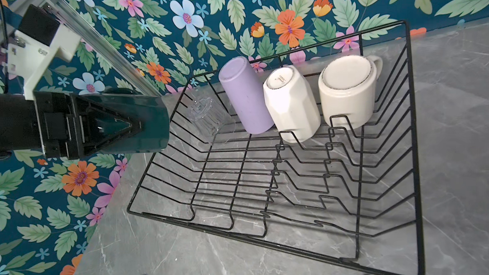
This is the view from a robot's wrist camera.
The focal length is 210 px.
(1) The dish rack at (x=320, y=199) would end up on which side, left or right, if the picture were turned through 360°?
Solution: Right
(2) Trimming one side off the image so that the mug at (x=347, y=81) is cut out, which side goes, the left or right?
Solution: Right
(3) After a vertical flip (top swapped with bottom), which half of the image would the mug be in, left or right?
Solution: Right
